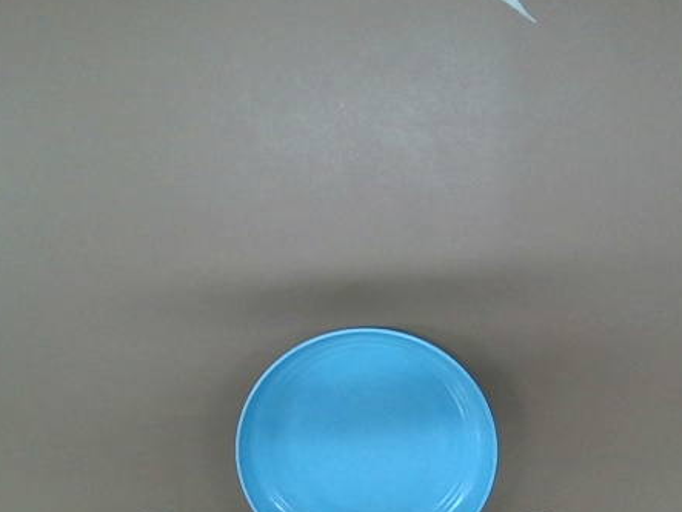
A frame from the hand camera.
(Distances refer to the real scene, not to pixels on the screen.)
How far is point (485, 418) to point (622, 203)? 19.0 centimeters.
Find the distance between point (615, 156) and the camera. 42.8 centimeters.
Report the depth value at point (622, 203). 43.0 centimeters.
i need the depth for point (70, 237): 46.5 centimeters.
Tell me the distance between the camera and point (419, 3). 42.8 centimeters.
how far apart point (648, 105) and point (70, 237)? 43.7 centimeters.
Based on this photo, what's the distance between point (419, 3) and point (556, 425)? 33.1 centimeters.
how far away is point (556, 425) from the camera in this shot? 45.0 centimeters.
